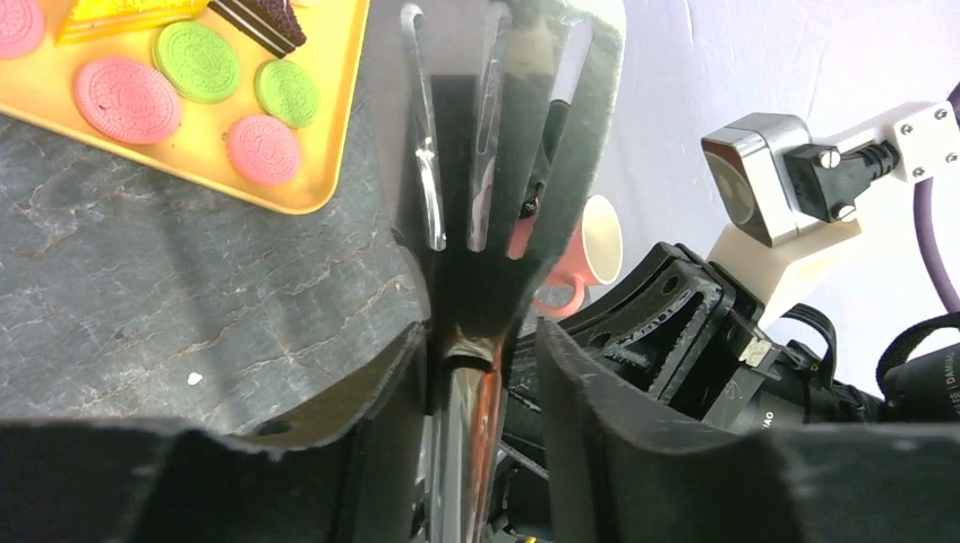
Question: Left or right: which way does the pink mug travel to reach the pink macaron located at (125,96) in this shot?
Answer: Left.

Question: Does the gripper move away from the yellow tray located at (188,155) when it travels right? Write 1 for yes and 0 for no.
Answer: 1

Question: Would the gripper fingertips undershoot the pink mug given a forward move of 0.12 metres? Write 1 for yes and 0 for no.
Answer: 1

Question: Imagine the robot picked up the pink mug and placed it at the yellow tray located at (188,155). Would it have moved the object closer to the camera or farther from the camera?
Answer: Closer.

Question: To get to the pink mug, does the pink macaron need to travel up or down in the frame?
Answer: Down.

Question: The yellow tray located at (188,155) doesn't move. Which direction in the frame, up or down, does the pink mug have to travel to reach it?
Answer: Up.

